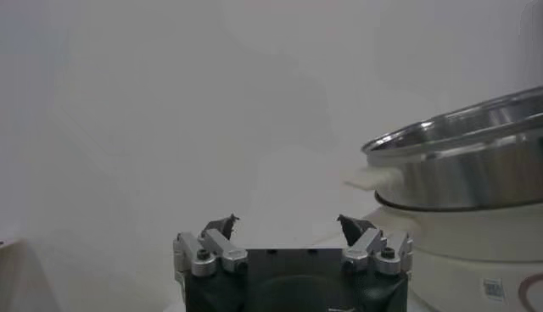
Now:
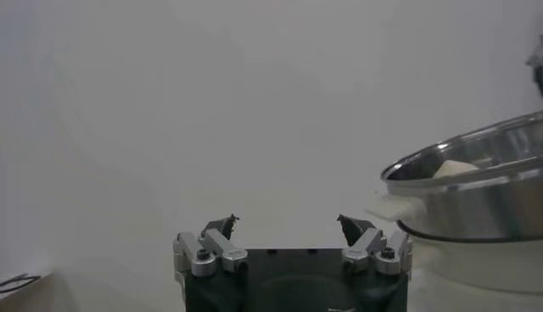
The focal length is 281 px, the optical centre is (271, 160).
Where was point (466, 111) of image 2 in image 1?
[452, 96]
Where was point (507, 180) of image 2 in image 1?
[484, 146]
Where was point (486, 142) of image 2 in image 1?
[469, 120]
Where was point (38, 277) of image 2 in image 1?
[2, 243]
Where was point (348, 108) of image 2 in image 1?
[334, 84]
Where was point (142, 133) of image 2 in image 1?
[118, 99]
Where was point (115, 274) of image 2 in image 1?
[88, 244]
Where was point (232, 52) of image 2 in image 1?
[215, 19]
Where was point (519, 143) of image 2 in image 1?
[501, 121]
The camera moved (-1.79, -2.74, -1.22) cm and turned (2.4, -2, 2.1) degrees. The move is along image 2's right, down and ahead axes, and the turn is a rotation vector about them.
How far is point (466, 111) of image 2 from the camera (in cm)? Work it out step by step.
In image 1: (452, 96)
Lens distortion: small
Corrected for the turn = (452, 96) rotated by (-2.4, 2, -2.1) degrees = (462, 100)
Parallax in y = 100 − 111 = -11 px
Pixels from centre = 100 − 160 = -60 px
Depth = (focal length × move down − pixels from centre × move ahead) / parallax = (281 × (-2.74) − (-60) × (-1.22)) / (-11) = (-769.94 − 73.2) / (-11) = -843.14 / (-11) = 76.6 cm
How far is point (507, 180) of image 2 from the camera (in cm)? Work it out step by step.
In image 1: (484, 146)
Lens distortion: small
Corrected for the turn = (484, 146) rotated by (-2.4, 2, -2.1) degrees = (499, 149)
Parallax in y = 149 − 180 = -31 px
Pixels from centre = 149 − 160 = -11 px
Depth = (focal length × move down − pixels from centre × move ahead) / parallax = (281 × (-2.74) − (-11) × (-1.22)) / (-31) = (-769.94 − 13.42) / (-31) = -783.36 / (-31) = 25.3 cm
